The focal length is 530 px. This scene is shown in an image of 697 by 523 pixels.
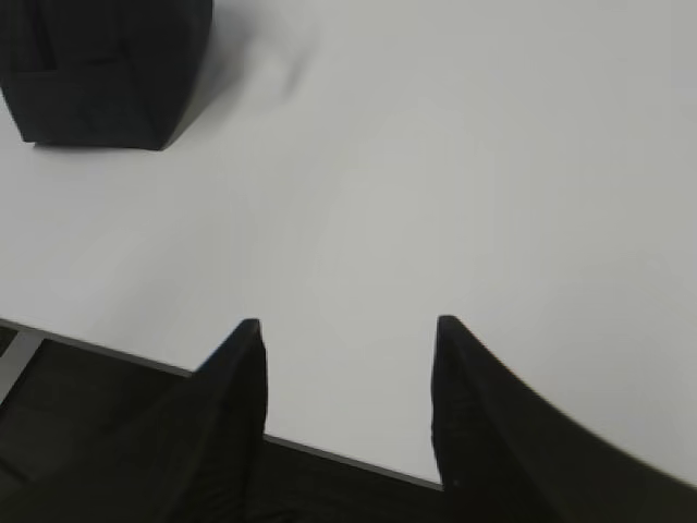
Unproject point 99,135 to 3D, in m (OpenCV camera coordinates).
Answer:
(-0.187, -0.079, 0.401)

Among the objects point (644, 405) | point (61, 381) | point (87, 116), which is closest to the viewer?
point (644, 405)

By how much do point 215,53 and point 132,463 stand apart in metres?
0.443

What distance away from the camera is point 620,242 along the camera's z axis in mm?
331

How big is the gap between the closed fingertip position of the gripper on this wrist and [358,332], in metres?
0.196

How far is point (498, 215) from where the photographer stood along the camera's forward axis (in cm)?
35.6

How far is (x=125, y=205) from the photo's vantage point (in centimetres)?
38.2

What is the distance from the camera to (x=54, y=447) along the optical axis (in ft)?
3.137

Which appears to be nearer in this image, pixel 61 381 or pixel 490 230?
pixel 490 230

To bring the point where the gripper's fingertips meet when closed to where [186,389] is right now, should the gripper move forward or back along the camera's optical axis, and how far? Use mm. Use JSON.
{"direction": "back", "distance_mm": 32}

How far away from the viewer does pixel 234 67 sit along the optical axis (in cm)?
45.1

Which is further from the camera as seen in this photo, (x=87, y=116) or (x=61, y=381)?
(x=61, y=381)

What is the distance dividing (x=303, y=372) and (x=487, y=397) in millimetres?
234

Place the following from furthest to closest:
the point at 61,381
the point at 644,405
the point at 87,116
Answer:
the point at 61,381 > the point at 87,116 > the point at 644,405

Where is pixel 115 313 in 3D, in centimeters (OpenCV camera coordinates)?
(-14.7, 4.5, 33.8)

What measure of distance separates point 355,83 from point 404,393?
0.847ft

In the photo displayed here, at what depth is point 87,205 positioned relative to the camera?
0.386m

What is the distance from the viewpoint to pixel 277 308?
33.0 centimetres

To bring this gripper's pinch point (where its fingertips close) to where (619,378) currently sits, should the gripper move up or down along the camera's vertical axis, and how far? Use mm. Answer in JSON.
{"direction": "down", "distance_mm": 48}

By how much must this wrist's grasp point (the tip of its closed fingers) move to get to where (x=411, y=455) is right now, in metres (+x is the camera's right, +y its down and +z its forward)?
(0.033, 0.086, 0.158)

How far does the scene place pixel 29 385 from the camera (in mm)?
1018

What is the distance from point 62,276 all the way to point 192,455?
0.332 m

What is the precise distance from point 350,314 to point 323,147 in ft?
0.451

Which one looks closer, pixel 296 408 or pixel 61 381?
pixel 296 408

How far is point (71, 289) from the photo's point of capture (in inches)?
13.79

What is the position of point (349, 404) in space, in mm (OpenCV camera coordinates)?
(-1, 90, 295)

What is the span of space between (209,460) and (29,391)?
1128mm
